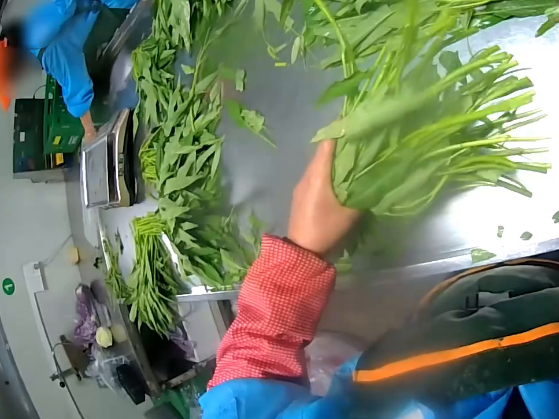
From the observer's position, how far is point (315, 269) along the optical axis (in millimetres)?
394

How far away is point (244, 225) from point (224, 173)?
146 millimetres

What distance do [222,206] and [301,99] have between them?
354 millimetres

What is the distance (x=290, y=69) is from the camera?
0.695 meters

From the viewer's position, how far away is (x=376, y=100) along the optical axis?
0.329 meters

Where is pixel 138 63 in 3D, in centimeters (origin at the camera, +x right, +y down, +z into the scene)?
(-52.9, -46.3, 109.4)

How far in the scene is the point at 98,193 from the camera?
1.287 m

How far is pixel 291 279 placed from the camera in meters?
0.387

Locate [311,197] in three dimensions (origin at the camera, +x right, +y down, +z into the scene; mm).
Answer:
(37, -13, 406)

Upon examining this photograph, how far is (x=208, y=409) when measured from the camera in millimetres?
363

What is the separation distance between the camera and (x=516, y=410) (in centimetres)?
15.5

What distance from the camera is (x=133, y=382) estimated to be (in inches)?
67.00

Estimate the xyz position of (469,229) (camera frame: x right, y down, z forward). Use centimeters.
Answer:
(28.8, 3.4, 48.7)

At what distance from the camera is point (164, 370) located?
1965 mm
